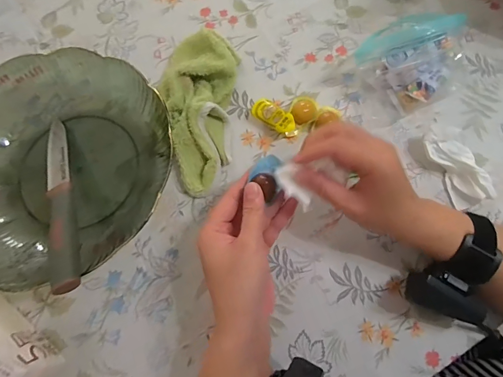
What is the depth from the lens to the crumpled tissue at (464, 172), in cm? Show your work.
Opposite edges: (430, 134), (469, 207)
Real span across the line of sight ≈ 9.3 cm
Span in the image = √((469 - 430)² + (207 - 134)²) = 83 px
Focal length ≈ 350 px
Depth = focal length × real span / span in the image = 350 × 9.3 / 83 = 39.2 cm
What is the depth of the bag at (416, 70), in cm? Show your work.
Opposite edges: (353, 56), (461, 56)
Real span across the line of sight ≈ 13.1 cm
Span in the image = 461 - 353 = 108 px
Depth = focal length × real span / span in the image = 350 × 13.1 / 108 = 42.5 cm
